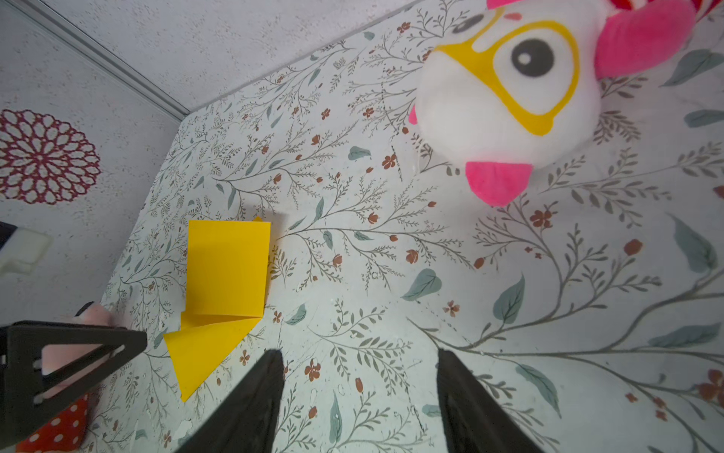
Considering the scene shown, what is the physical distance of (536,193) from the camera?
0.611ft

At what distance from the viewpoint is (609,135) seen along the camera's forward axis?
0.578ft

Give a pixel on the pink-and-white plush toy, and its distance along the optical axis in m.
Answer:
(505, 86), 0.142 m

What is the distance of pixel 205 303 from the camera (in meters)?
0.28

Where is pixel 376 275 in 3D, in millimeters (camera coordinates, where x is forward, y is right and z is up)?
(227, 14, -46)

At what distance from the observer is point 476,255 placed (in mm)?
192

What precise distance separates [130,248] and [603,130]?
2.442 ft

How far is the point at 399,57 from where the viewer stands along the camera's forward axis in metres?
0.32

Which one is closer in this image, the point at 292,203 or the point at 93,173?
the point at 292,203

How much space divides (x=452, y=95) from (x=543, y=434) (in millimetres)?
192

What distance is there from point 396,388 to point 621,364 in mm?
133

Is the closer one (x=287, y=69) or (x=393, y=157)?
(x=393, y=157)

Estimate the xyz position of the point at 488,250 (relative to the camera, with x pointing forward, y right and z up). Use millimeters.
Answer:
(190, 95, -21)

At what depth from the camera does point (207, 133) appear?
21.09 inches

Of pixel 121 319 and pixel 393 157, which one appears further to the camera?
pixel 121 319

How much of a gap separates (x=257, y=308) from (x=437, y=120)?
25.0 cm

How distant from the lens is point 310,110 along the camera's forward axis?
1.218ft

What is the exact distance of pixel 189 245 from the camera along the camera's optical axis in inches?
11.42
